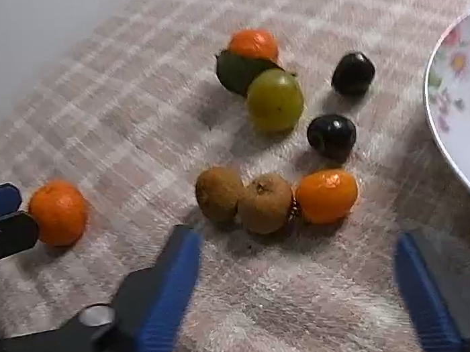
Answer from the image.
Suppose the leaf is moved to where the small orange fruit at 327,196 now sits. Which way does it go in the image, left or right?
Answer:
right
Suppose the camera were aimed squarely at the small orange fruit at 327,196. Which way, left or right, should it pan to center the leaf?
Answer:
left
With image rows numbered from the top starting at zero, is the row number of the leaf smaller than that of the small orange fruit at 327,196?
Answer:
yes
With pixel rows counted downward from the top edge, which has the smaller row number, the small orange fruit at 327,196 or the leaf?
Answer:
the leaf
